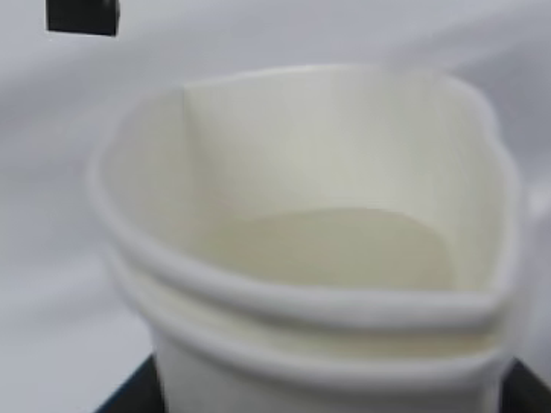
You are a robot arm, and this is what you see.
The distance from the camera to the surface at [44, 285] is 0.304 m.
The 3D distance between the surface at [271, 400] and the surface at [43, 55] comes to 0.444 m.
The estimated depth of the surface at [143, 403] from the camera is 0.098 m.
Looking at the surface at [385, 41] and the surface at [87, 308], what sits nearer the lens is the surface at [87, 308].
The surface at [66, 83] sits 0.448 m from the camera.
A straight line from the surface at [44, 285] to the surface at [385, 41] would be 0.225 m long.
